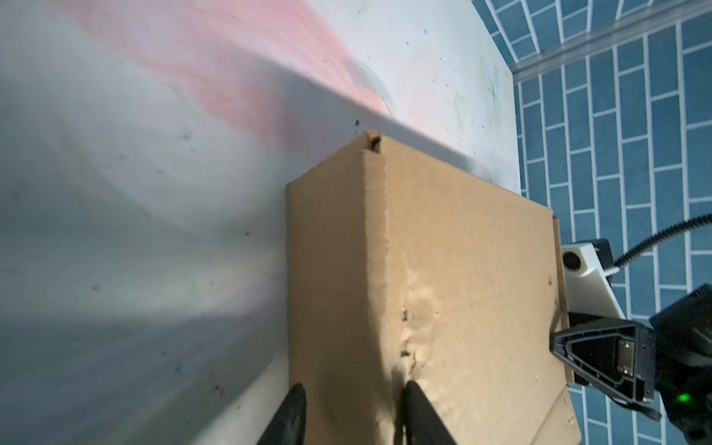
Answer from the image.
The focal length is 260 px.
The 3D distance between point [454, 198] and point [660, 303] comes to 72.6cm.
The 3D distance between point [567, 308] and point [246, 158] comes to 35.9cm.
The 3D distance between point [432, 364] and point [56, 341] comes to 11.5cm.
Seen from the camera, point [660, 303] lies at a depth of 54.1cm.
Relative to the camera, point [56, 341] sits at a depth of 6.3cm.
